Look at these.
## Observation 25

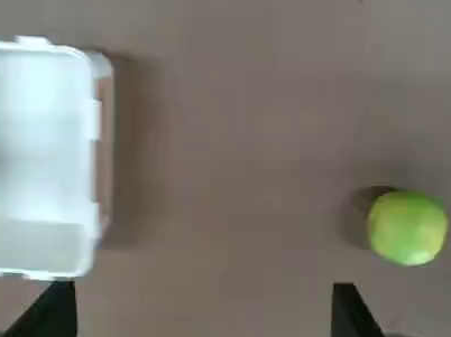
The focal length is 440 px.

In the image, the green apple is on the right.
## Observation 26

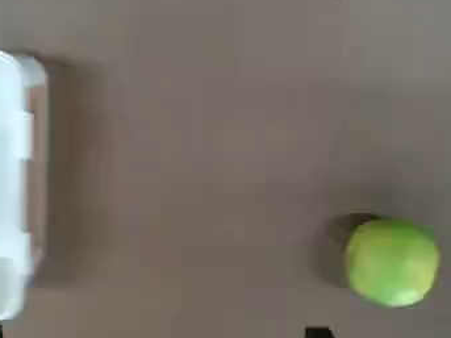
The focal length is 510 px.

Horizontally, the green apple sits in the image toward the right.
